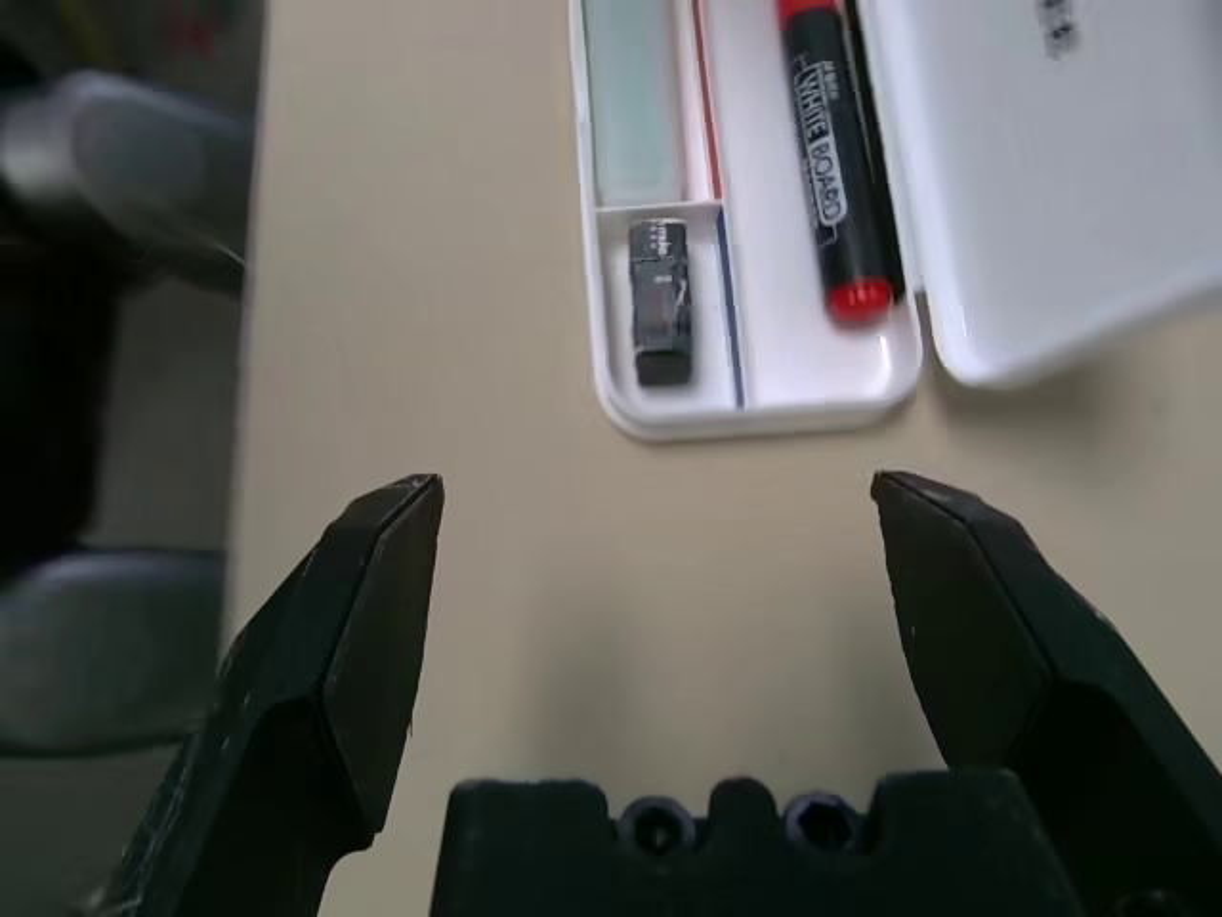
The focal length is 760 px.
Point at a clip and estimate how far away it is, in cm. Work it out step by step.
Position in the image: (659, 308)
Edge pixels: (632, 303), (691, 300)
Size in pixels = sqrt((691 - 632)^2 + (303 - 300)^2) = 59 px
Real size: about 1.6 cm
Distance from the camera = focal length * real size / size in pixels = 760 * 1.6 / 59 = 20.6 cm
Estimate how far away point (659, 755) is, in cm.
18.8
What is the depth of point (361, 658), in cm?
8.7
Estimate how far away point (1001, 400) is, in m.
0.210
